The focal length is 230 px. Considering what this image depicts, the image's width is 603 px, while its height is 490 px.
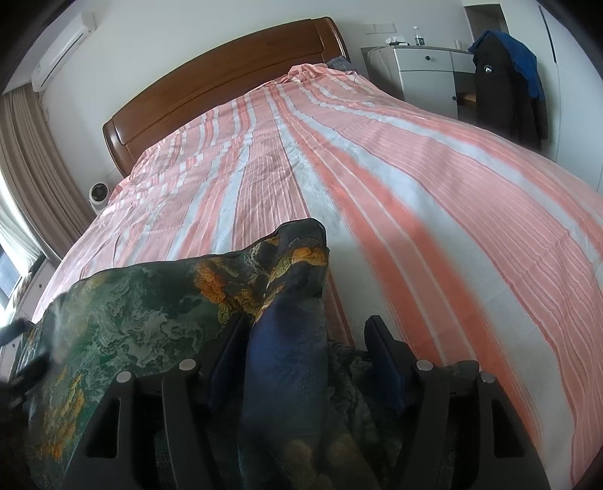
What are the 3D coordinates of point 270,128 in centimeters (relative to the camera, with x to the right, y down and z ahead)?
(-10.2, -41.1, 64.5)

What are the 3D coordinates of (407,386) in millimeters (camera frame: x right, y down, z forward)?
(35, 42, 64)

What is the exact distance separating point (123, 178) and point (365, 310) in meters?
2.054

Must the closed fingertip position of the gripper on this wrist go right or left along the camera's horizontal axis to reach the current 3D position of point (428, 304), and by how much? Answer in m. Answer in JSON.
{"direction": "right", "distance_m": 0.071}

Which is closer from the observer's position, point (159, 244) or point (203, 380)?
point (203, 380)

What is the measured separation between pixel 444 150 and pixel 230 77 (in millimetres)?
1438

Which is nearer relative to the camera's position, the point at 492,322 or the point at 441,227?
the point at 492,322

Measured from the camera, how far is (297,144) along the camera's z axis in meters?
0.413

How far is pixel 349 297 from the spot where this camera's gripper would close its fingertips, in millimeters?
33

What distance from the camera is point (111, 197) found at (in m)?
1.204

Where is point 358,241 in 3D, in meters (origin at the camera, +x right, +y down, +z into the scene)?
(0.043, -0.014, 0.175)

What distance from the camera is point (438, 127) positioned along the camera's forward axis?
261 mm

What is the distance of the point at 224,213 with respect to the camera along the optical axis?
29.2 centimetres

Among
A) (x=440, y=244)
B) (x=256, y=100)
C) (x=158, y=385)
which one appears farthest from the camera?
(x=256, y=100)

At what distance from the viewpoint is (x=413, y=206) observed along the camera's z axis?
177mm

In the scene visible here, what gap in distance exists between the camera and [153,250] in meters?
0.295

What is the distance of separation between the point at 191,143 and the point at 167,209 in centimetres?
76.2

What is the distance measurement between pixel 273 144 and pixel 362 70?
1.340 m

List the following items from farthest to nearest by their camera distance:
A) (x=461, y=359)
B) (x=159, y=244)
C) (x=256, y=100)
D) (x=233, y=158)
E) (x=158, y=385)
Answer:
(x=256, y=100)
(x=233, y=158)
(x=159, y=244)
(x=461, y=359)
(x=158, y=385)

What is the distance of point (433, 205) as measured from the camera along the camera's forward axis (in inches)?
6.62

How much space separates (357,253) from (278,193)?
15.3cm

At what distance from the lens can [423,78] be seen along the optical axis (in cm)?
88.5

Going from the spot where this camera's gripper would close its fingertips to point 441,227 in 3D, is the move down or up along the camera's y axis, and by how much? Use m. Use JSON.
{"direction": "up", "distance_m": 0.060}

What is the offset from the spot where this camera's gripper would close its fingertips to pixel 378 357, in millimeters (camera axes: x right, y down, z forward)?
(31, 5, -40)

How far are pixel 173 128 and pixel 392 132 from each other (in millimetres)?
1484

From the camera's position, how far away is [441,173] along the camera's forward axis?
18.9 centimetres

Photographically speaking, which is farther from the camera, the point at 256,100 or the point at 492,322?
the point at 256,100
